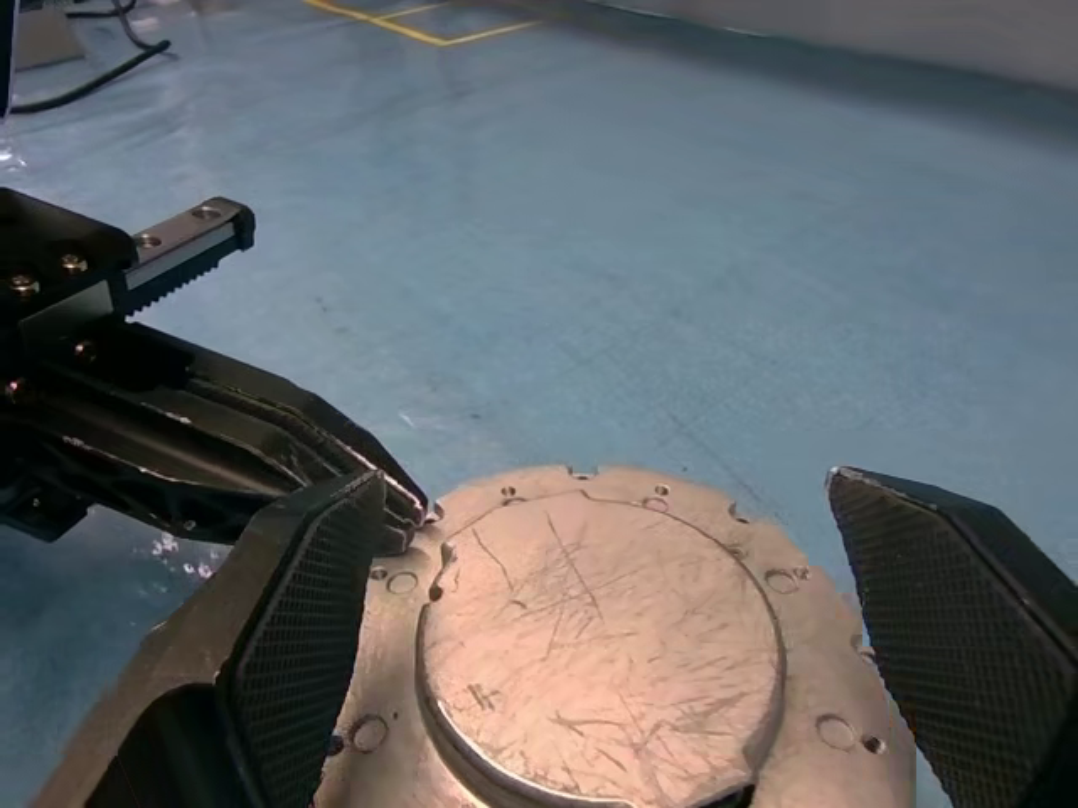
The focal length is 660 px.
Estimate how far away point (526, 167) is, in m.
0.405
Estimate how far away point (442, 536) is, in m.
0.118
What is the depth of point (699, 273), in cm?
30.1
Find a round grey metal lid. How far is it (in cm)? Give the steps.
Location: (600, 657)
Edge pixels: (418, 648), (780, 648)
Apparent size = 780 − 418 = 362 px
True size ≈ 5.2 cm
Distance = focal length × true size ÷ apparent size = 660 × 5.2 ÷ 362 = 9.5 cm
